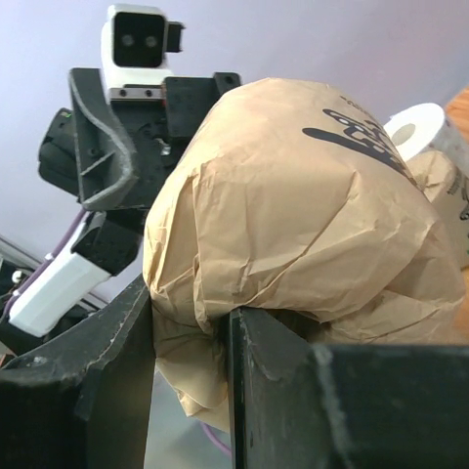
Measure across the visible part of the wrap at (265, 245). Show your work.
Real size: about 7.8 cm
Endpoints: (150, 292), (415, 185)
Size in pixels = sqrt((415 - 150)^2 + (292 - 185)^2) = 286 px
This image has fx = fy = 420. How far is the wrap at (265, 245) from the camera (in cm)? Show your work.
Depth = focal length * real size / size in pixels = 420 * 7.8 / 286 = 11.5 cm
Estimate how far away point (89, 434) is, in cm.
6.7
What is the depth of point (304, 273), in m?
0.105
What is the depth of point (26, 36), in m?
0.650
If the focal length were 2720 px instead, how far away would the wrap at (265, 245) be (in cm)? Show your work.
Depth = focal length * real size / size in pixels = 2720 * 7.8 / 286 = 74.2 cm
